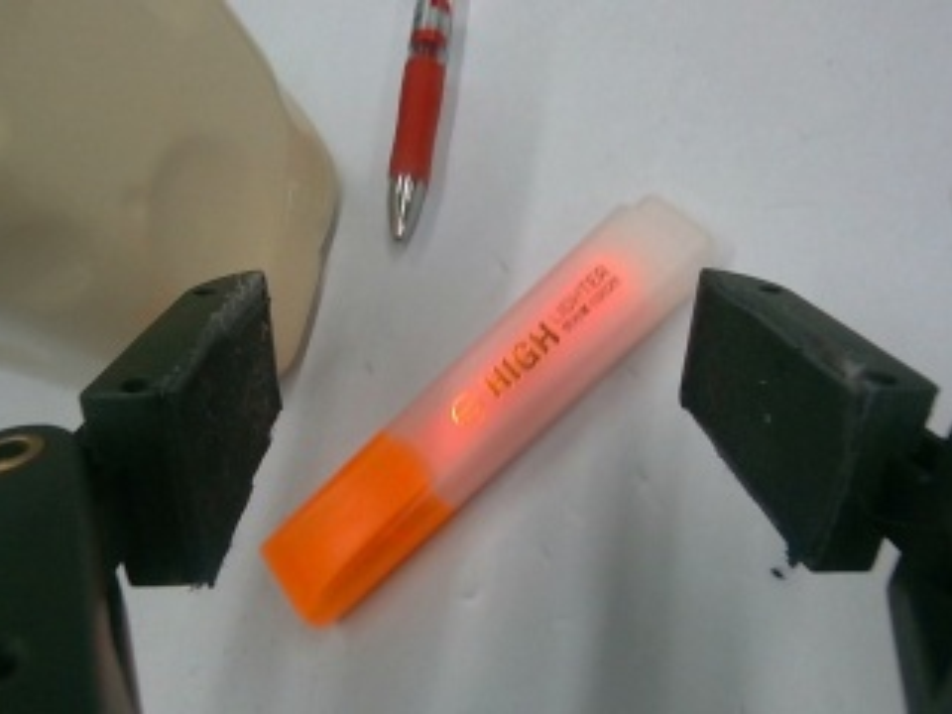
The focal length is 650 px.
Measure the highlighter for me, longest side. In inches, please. 5 inches
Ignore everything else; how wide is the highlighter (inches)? 1 inch
